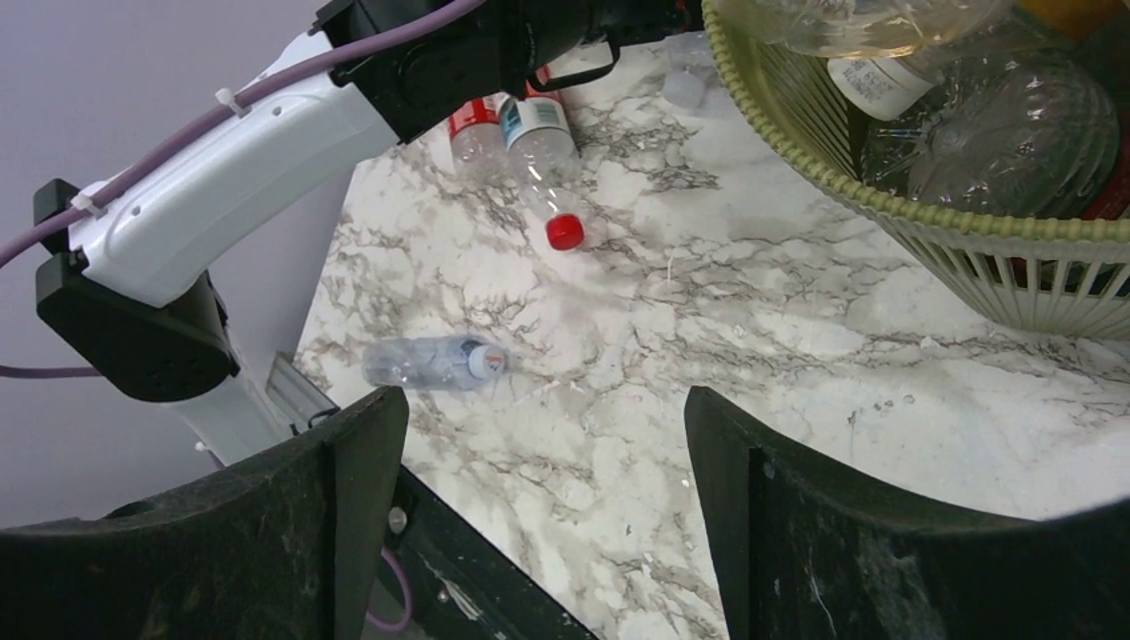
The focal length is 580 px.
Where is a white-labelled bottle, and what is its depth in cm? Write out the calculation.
Position in the image: (453, 363)
Edge pixels: (435, 338), (435, 390)
Apparent size = 390 − 338 = 52 px
Physical size ≈ 5.5 cm
Depth = focal length × physical size / apparent size = 580 × 5.5 / 52 = 61.3 cm
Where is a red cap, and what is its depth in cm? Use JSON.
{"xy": [563, 227], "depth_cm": 50.0}
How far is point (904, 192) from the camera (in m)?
0.19
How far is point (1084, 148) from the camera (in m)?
0.17
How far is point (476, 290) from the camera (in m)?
0.62
